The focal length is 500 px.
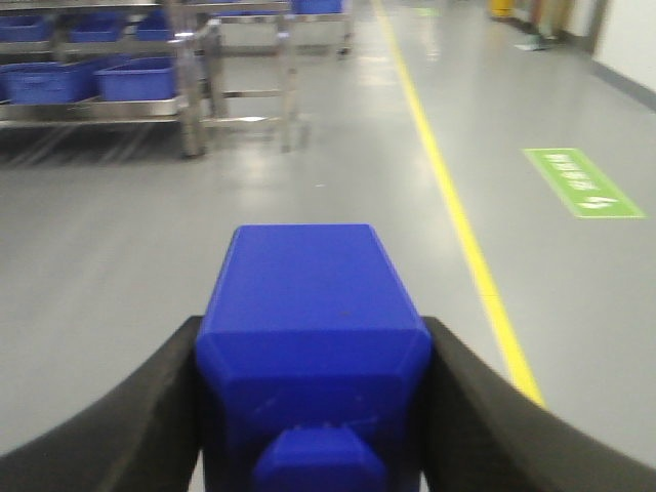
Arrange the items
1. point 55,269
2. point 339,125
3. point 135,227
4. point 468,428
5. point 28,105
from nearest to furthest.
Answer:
point 468,428 < point 55,269 < point 135,227 < point 28,105 < point 339,125

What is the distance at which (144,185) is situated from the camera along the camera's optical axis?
2516 mm

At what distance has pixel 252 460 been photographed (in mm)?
94

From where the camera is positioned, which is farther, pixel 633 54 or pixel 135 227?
pixel 633 54

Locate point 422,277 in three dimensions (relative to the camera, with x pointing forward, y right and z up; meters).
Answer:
(1.769, 0.370, -0.187)

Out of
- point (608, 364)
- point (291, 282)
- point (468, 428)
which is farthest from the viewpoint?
point (608, 364)

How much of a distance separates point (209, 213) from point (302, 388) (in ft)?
7.188

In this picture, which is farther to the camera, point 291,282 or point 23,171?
point 23,171

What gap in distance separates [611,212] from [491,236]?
1.852 ft

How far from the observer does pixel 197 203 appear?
2.316 meters

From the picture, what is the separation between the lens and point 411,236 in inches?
78.95

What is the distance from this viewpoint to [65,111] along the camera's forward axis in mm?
2547

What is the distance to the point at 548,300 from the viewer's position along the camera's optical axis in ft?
5.376

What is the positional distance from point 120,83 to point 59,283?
1.129 metres

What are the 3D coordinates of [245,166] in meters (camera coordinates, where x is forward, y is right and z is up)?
(2.665, -0.375, 0.302)

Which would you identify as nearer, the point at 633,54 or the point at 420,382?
the point at 420,382

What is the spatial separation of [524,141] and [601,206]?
75.4 cm

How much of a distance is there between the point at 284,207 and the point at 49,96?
1.341m

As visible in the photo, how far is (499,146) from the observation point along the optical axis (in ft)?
9.132

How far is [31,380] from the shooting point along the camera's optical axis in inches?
55.81

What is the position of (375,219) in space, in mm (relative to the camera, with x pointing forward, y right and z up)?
(2124, 247, 17)

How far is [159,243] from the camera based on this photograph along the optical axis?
6.656 feet

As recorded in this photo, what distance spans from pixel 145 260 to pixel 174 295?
0.907ft
